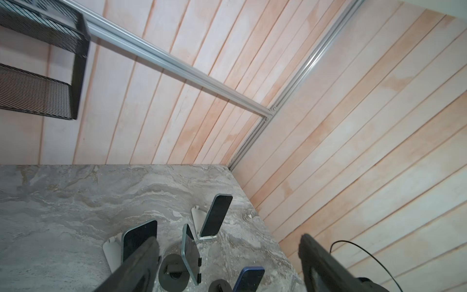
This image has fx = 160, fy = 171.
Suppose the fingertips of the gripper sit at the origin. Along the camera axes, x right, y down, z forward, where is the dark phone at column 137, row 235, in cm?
-18.3, 10.8, 23.3

